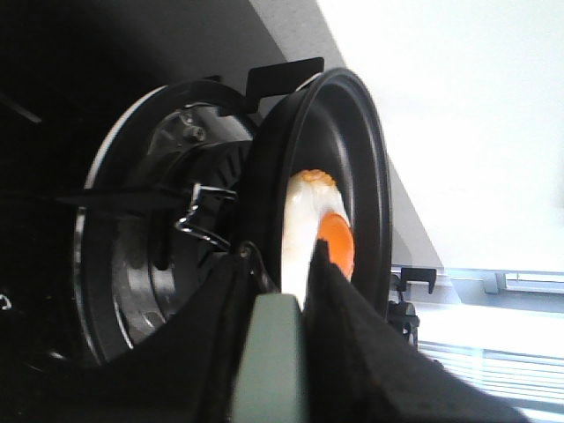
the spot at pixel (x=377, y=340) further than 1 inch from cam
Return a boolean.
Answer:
True
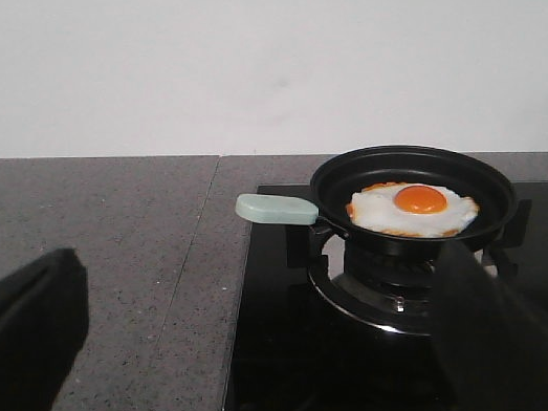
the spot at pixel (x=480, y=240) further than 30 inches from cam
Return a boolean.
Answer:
False
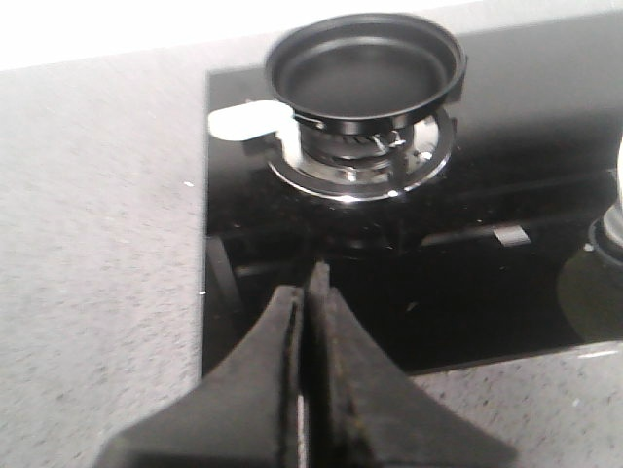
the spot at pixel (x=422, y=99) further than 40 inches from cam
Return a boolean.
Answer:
False
